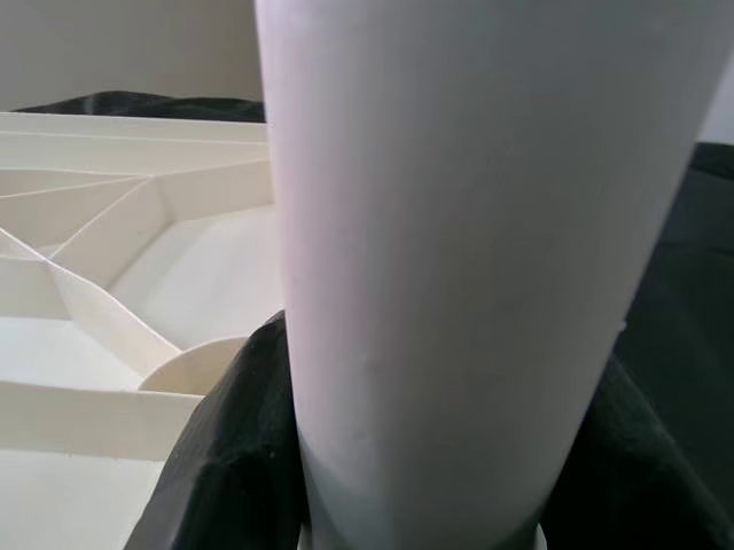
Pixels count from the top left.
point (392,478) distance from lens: 5.5 centimetres
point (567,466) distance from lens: 6.1 centimetres
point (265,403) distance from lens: 6.0 centimetres
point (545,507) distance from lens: 6.4 centimetres
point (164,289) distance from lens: 22.0 centimetres
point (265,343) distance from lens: 6.9 centimetres
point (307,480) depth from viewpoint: 6.3 centimetres
